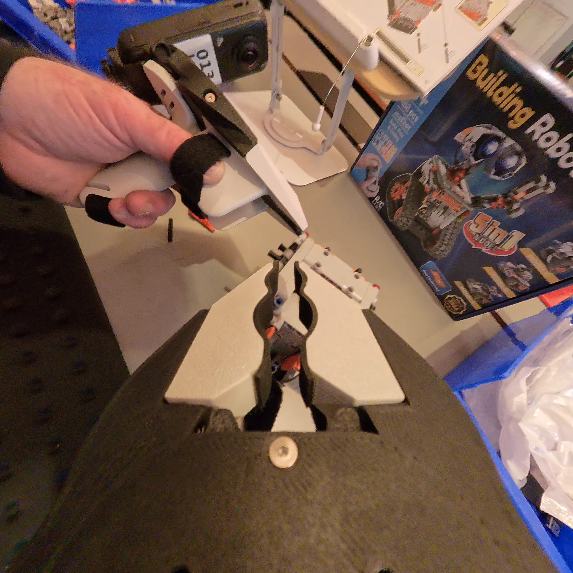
(1) Quick one: depth of the point at 164,173? In centimeters, please.
Solution: 18.0
(2) Hey, which is nearer the camera, the point at 321,268 or the point at 432,79?
Solution: point at 321,268
(3) If you measured straight from the point at 494,223 to the point at 321,268 with a ruler, what would you get? In centimeters, please.
Solution: 25.2
(4) What's the range from the camera to the point at 494,223? In centimeters, please.
Solution: 29.1
(5) How far off is the point at 155,53 from whoever took this picture? In centimeters, please.
Solution: 15.8
(6) Compute the norm of the vector from the point at 44,446 to the point at 155,53. In centimeters, please.
Solution: 26.5
